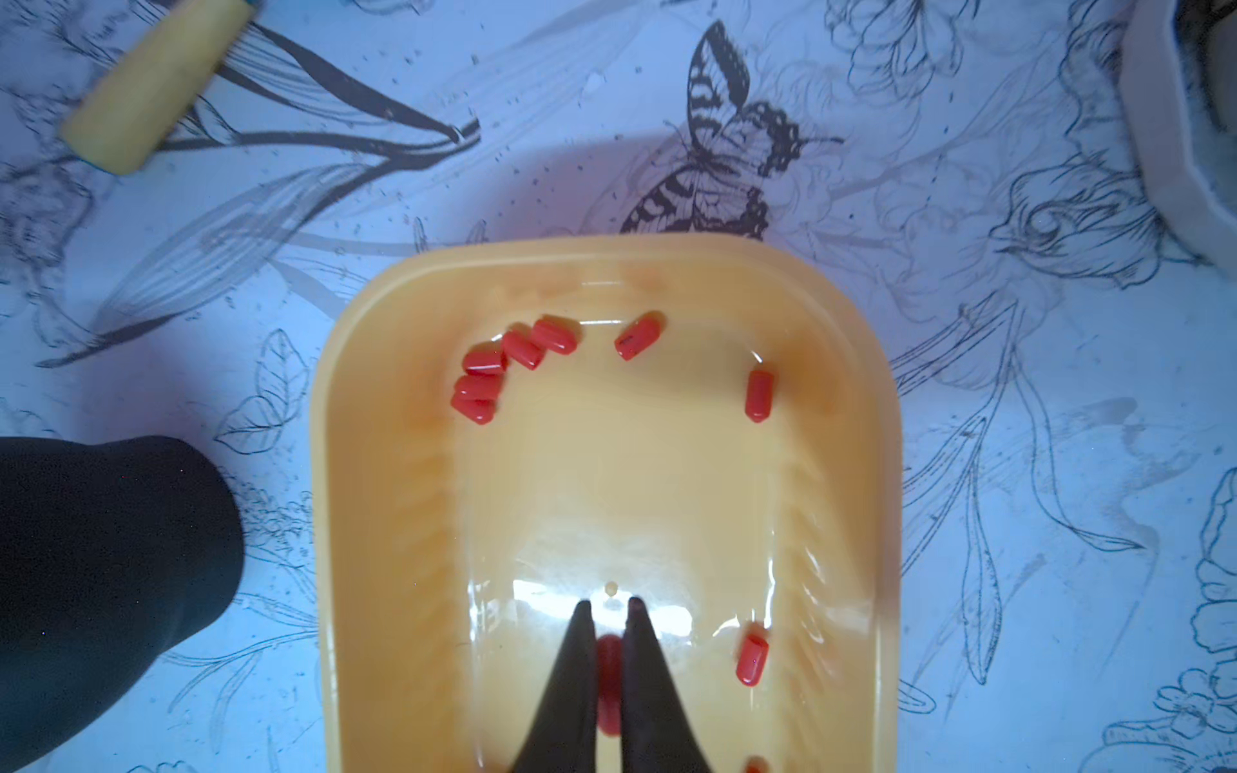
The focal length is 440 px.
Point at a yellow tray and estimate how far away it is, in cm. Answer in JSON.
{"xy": [603, 481], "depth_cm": 18.5}
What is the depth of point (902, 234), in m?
0.16
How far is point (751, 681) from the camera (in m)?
0.17
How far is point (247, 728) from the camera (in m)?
0.23
